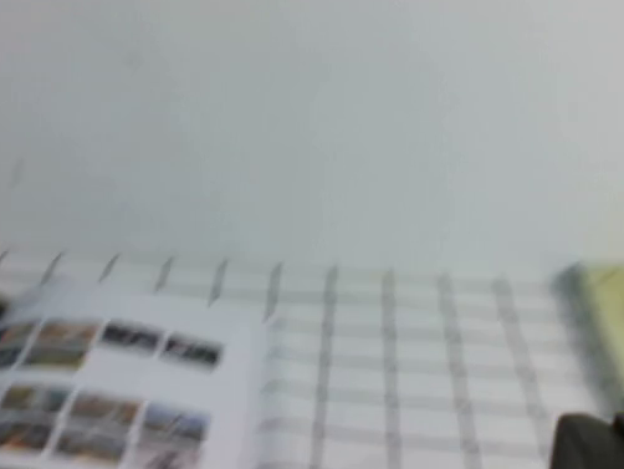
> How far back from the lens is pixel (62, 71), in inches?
22.9 inches.
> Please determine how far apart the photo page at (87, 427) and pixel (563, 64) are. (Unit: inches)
16.3 inches.
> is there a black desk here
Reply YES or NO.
NO.
